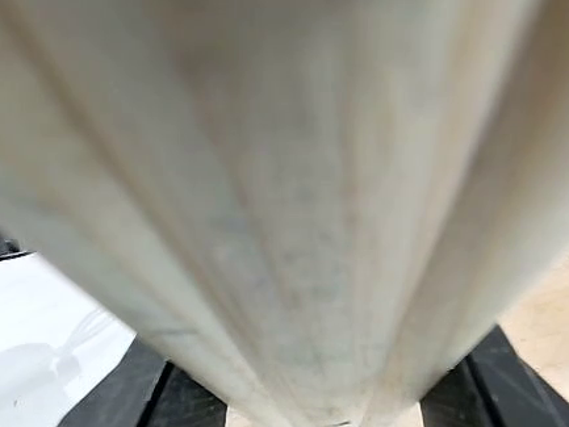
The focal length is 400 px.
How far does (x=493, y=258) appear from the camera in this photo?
0.04m

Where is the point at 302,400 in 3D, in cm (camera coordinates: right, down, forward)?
(0.3, 3.4, 7.0)

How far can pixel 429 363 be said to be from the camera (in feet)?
0.20

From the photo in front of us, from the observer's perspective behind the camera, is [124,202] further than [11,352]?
No

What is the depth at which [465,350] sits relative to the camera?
0.06 metres

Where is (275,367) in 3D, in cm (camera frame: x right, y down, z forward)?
(-0.2, 2.5, 6.1)

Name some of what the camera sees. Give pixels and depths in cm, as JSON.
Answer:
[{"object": "leg", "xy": [305, 133], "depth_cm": 3.4}]

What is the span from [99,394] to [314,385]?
1.33 inches

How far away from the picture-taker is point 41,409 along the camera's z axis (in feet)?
0.85

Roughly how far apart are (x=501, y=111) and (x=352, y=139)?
13 mm

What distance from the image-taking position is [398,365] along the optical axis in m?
0.06

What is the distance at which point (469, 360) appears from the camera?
59mm

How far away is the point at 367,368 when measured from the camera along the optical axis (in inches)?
2.39

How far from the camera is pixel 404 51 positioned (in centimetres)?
3.0

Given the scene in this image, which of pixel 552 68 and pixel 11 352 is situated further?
pixel 11 352

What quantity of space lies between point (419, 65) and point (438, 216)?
1.6 cm

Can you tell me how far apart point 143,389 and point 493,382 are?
5.4 centimetres

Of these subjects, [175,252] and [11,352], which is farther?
[11,352]
